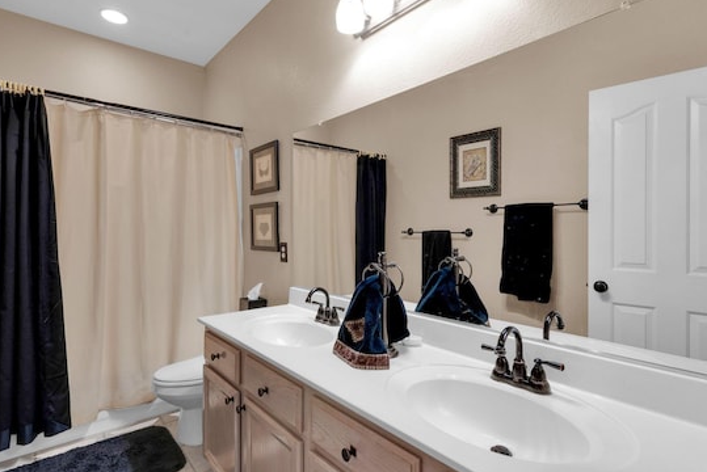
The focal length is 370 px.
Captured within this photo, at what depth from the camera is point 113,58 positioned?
2557mm

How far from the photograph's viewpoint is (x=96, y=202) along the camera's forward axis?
207 cm

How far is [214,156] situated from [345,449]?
2073 mm

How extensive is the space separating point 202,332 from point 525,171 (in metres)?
2.20

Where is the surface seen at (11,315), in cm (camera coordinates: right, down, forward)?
(-168, 39, 176)

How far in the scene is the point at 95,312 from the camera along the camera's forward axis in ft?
6.74

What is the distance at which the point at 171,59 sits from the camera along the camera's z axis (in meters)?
2.81

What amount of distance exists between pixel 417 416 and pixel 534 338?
1.55 ft

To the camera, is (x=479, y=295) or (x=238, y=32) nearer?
(x=479, y=295)

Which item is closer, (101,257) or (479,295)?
(479,295)

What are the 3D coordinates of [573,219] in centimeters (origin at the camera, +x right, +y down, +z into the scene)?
(60, -5, 104)

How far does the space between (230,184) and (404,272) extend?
1.56 meters

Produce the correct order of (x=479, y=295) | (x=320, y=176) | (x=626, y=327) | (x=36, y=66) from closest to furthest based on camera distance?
(x=626, y=327)
(x=479, y=295)
(x=320, y=176)
(x=36, y=66)

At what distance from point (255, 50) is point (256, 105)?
353mm

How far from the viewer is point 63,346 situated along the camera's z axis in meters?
1.93

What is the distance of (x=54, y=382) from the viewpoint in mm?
1913

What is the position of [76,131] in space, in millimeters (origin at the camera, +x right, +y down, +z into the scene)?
(-1554, -585, 2006)

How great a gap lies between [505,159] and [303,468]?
1.11m

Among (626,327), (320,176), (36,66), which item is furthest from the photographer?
(36,66)

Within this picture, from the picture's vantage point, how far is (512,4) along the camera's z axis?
1.14 m

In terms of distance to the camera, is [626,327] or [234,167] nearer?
[626,327]

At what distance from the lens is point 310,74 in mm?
1914

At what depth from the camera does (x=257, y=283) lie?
2.38m
